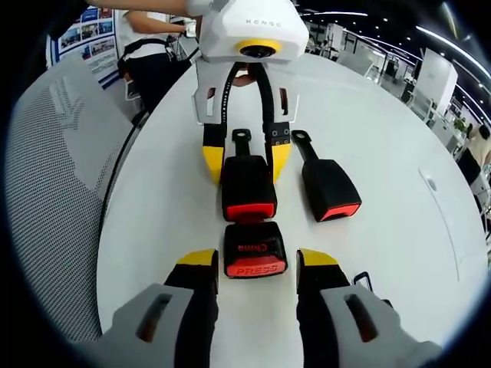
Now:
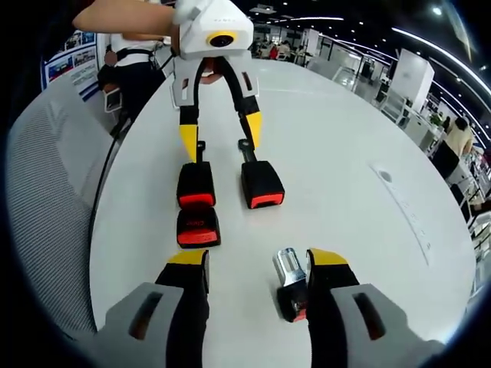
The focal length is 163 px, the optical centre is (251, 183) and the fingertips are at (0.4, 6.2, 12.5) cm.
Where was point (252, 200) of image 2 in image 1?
[326, 212]
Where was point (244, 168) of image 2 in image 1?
[310, 167]
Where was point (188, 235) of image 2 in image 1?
[244, 267]
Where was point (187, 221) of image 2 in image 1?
[242, 244]
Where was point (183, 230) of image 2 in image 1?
[237, 257]
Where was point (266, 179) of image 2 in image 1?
[338, 185]
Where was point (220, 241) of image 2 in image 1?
[286, 269]
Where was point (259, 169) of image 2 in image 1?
[327, 171]
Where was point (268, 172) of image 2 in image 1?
[340, 175]
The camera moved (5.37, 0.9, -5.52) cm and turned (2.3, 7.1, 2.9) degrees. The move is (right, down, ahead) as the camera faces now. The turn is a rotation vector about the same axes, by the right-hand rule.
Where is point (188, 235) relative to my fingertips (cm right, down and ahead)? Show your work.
Match in image 1: (244, 267)
Lens distortion: too large to triangulate
Depth by eye ≈ 16.4 cm
Right of the camera ≈ -6.9 cm
Down from the camera ≈ 5.8 cm
From the fingertips = (right, down, depth) - fingertips = (-6.9, 5.8, 16.4) - (0.4, 6.2, 12.5) = (-7.3, -0.4, 3.9) cm
Between the fingers? no
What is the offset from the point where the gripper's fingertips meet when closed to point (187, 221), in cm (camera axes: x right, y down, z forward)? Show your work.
Match in image 1: (242, 244)
Lens distortion: too large to triangulate
Depth by eye ≈ 17.0 cm
Right of the camera ≈ -7.1 cm
Down from the camera ≈ 4.3 cm
From the fingertips = (right, down, depth) - fingertips = (-7.1, 4.3, 17.0) - (0.4, 6.2, 12.5) = (-7.5, -1.9, 4.5) cm
Between the fingers? no
